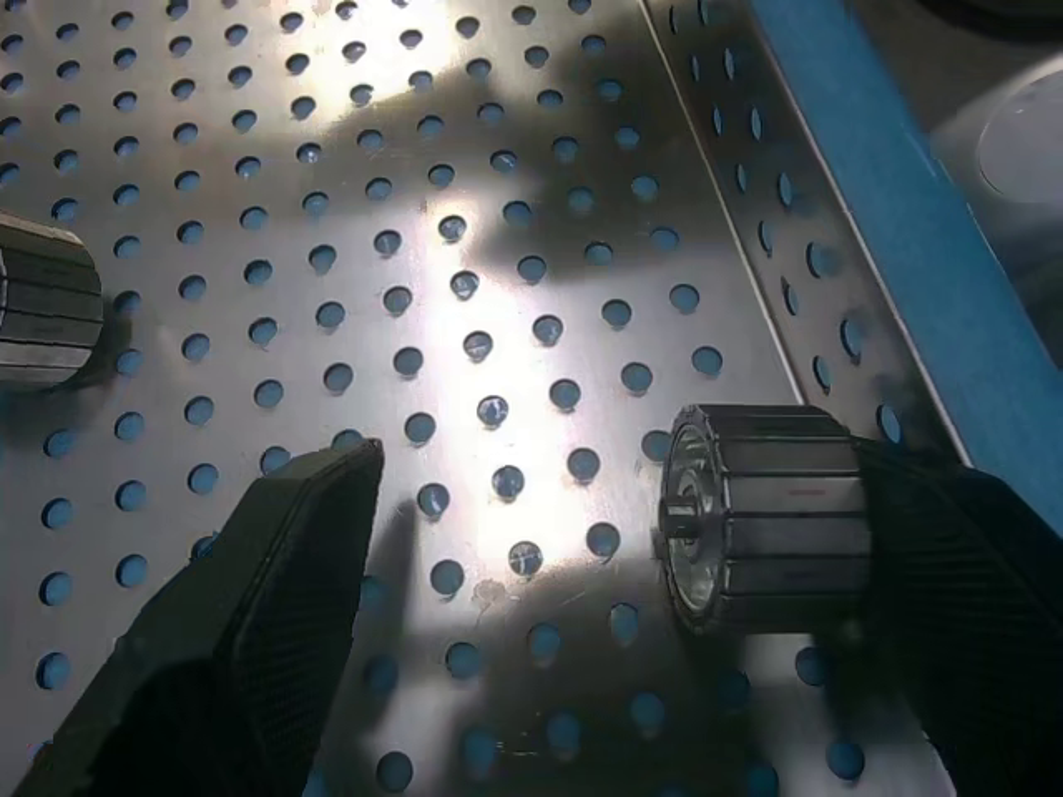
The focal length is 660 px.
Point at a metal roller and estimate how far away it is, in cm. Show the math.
Location: (50, 281)
Edge pixels: (51, 228), (51, 386)
Size in pixels = 386 - 228 = 158 px
True size ≈ 3.2 cm
Depth = focal length · true size / size in pixels = 660 · 3.2 / 158 = 13.4 cm
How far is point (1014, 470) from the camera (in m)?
0.089
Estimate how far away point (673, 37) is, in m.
0.153
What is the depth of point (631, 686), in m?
0.113
